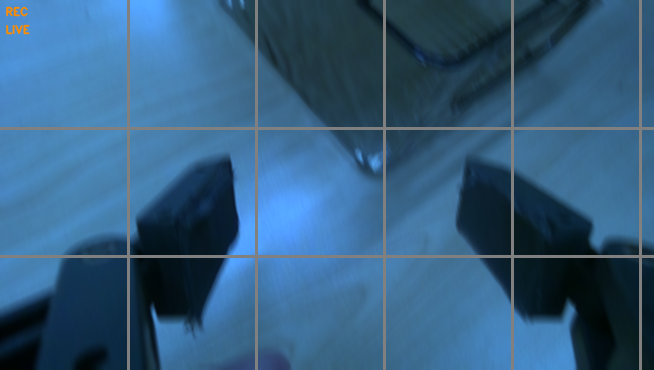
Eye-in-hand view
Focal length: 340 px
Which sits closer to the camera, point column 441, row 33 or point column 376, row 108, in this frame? The nearer to the camera, of point column 441, row 33 and point column 376, row 108, is point column 376, row 108.
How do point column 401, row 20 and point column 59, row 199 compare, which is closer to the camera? Between point column 401, row 20 and point column 59, row 199, the one that comes first in depth is point column 59, row 199.
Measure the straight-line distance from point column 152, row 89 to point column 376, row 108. Point column 152, row 89 and point column 376, row 108 sit about 0.119 metres from each other.
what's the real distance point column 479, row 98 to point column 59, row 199 The real-world distance between point column 479, row 98 and point column 59, row 199 is approximately 0.193 metres.
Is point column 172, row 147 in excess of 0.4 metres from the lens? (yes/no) no
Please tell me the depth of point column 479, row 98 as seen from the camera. Point column 479, row 98 sits 0.158 metres from the camera.
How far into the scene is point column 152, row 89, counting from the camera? The range from the camera to point column 152, row 89 is 0.172 metres.
